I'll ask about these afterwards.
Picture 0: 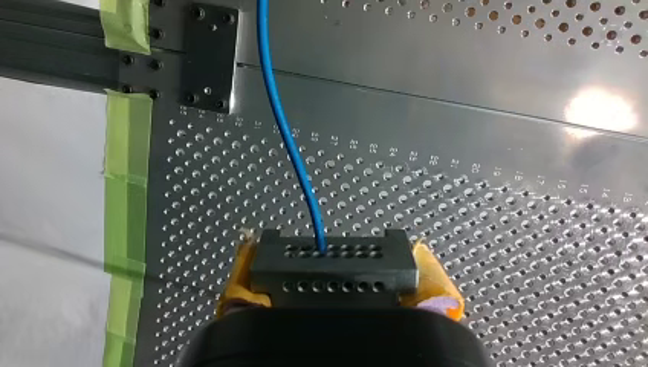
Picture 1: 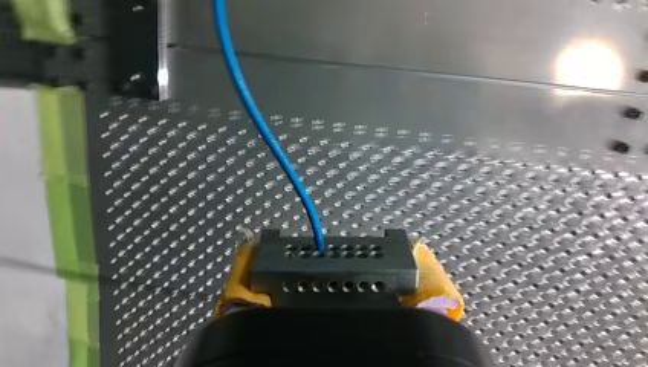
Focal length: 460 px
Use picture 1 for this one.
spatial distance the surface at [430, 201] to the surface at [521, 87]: 126 mm
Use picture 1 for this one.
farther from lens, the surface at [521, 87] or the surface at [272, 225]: The surface at [272, 225]
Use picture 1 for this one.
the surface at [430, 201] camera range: 439 mm
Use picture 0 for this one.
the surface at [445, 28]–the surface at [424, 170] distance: 131 mm
